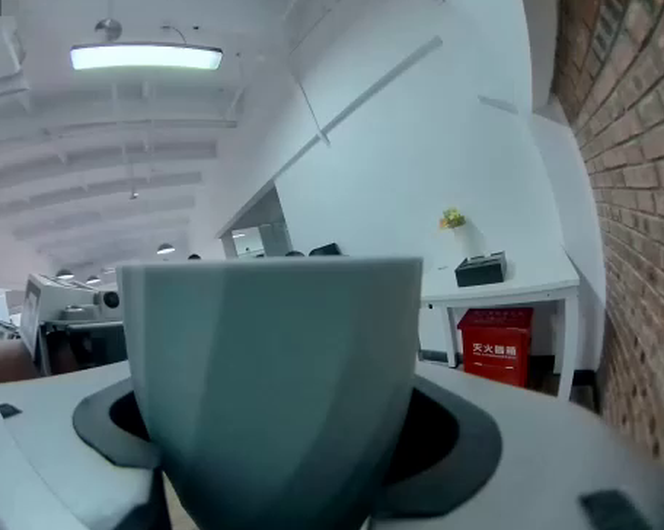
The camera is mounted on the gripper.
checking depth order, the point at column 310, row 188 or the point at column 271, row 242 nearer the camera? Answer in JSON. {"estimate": "point at column 310, row 188"}
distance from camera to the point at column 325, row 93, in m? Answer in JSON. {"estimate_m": 1.63}
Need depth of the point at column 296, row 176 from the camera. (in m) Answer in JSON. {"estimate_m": 2.31}
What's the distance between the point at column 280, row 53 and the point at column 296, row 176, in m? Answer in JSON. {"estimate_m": 1.43}
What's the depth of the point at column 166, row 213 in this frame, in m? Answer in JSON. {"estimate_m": 4.51}
